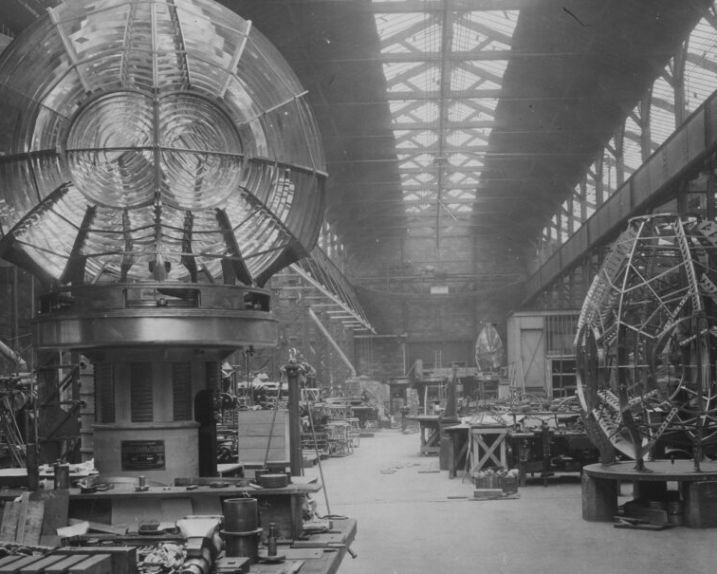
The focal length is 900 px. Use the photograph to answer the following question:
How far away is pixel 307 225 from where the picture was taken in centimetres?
491

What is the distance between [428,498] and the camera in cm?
1161

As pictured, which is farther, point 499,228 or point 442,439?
point 499,228

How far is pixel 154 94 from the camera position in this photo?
4.26 meters

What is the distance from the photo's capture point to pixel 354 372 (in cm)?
2402

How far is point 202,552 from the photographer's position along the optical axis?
3779 mm

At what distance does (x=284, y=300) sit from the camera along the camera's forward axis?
7.65 metres

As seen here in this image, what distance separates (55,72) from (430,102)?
4.80m

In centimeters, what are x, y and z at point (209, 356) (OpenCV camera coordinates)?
(-81, 38, 492)

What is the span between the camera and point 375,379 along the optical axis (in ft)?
99.7

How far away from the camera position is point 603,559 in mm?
7751

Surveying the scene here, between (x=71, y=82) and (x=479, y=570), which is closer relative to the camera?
(x=71, y=82)

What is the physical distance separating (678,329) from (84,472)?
8.08 m

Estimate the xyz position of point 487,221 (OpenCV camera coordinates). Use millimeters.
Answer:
(3567, -1814, 24979)

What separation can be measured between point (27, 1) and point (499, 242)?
28.4 m

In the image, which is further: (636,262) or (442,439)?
(442,439)

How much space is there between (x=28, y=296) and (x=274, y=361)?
4.85 metres

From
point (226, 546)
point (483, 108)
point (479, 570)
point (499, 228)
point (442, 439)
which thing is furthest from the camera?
point (499, 228)

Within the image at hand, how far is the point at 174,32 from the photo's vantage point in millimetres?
4365

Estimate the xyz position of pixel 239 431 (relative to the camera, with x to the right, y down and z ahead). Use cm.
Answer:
(-128, 155, 973)

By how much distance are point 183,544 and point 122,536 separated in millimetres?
314

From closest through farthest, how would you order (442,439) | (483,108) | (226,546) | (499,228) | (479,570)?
(226,546)
(479,570)
(483,108)
(442,439)
(499,228)

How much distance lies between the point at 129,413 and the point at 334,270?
4.28m
